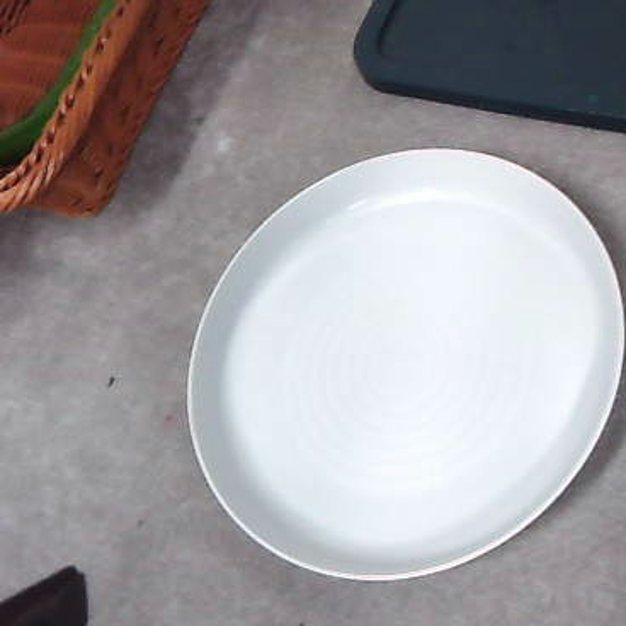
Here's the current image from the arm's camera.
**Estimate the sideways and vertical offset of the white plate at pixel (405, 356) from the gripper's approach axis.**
1.6 cm right / 2.6 cm down

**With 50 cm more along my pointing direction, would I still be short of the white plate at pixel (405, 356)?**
no

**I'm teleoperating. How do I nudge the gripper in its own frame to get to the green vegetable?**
18.1 cm left / 6.1 cm up / 32.7 cm forward

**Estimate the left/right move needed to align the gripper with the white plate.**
1.6 cm right

